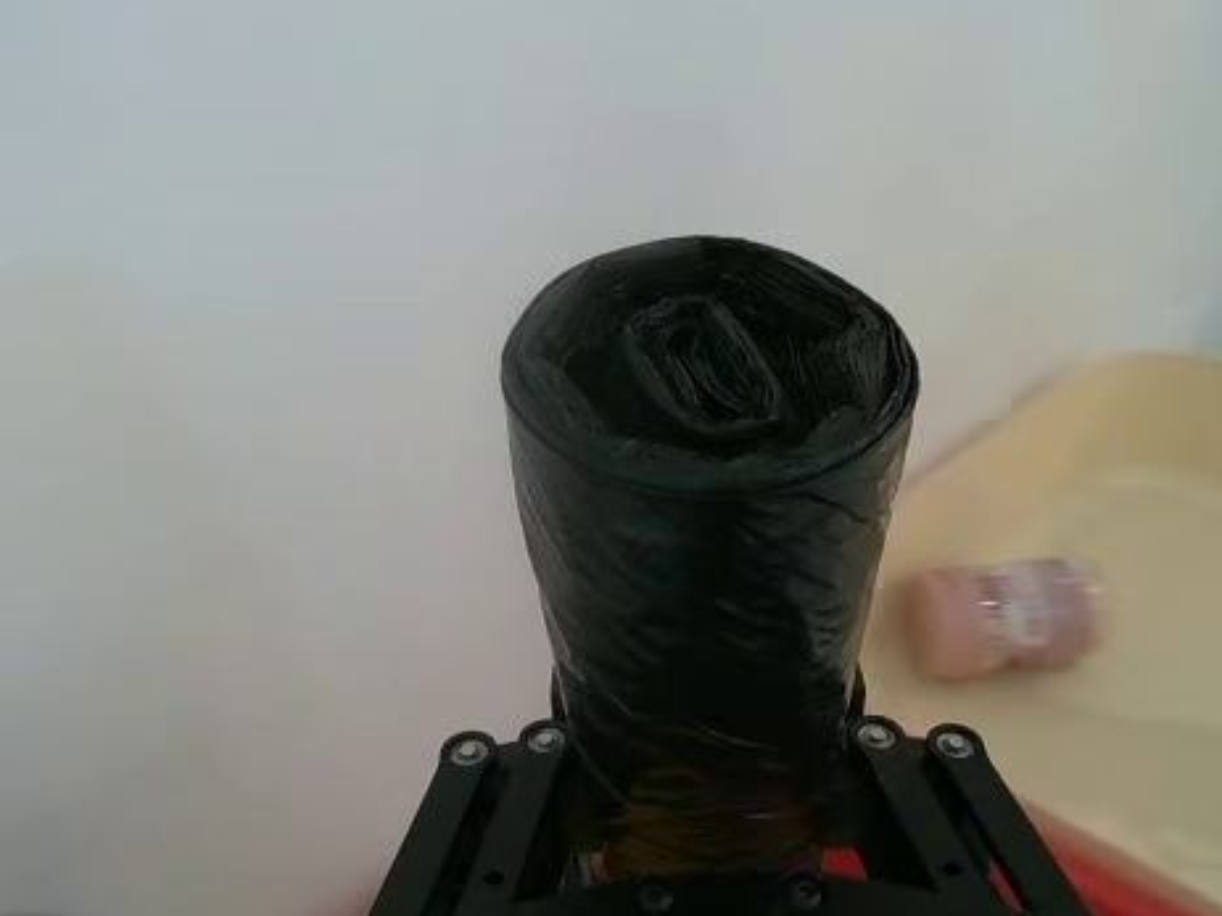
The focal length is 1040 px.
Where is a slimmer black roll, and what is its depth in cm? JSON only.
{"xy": [711, 394], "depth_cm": 12.0}
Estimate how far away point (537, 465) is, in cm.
11.2
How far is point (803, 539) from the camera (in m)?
0.110
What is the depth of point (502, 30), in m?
0.253
